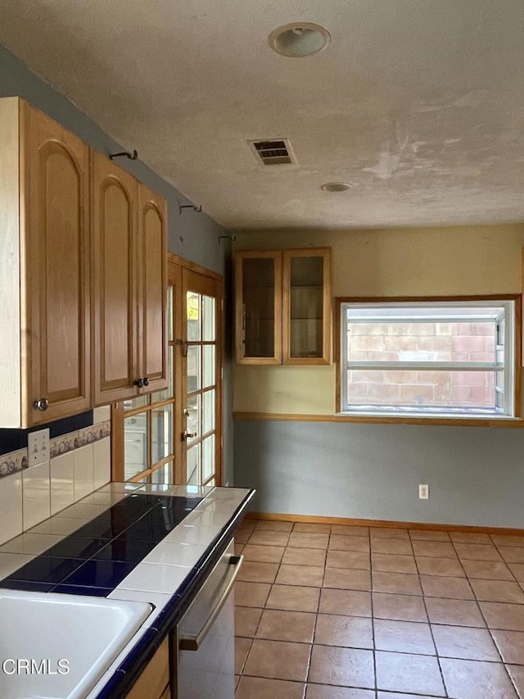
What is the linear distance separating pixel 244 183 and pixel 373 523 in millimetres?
2773

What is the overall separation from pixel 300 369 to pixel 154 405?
1.71 meters

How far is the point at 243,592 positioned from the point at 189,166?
2.38 meters

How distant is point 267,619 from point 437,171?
2477 millimetres

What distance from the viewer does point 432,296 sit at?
13.6 feet

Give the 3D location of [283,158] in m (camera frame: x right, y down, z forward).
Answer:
(0.10, -0.89, 2.54)

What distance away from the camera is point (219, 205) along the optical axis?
3.44 m

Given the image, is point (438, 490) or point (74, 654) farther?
point (438, 490)

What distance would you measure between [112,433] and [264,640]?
129 centimetres

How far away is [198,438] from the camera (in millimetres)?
3572

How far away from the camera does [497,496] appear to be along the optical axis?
4.08 meters

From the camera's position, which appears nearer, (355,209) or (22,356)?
(22,356)

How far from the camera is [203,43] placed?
5.11 ft

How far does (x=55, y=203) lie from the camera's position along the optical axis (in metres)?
1.38

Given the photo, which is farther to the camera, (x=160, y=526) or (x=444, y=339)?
(x=444, y=339)

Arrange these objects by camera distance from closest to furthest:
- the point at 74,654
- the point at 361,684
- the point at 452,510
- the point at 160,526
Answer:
1. the point at 74,654
2. the point at 160,526
3. the point at 361,684
4. the point at 452,510

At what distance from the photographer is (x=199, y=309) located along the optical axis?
3596mm

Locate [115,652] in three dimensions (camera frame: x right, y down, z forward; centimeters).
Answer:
(-29, 60, 107)

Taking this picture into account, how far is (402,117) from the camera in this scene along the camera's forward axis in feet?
6.81

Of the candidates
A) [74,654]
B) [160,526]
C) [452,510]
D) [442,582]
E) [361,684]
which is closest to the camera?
[74,654]

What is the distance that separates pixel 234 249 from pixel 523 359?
2.29 meters

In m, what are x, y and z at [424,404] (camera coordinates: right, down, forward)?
(1.30, 0.44, 4.33)

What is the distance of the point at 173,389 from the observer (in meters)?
3.14
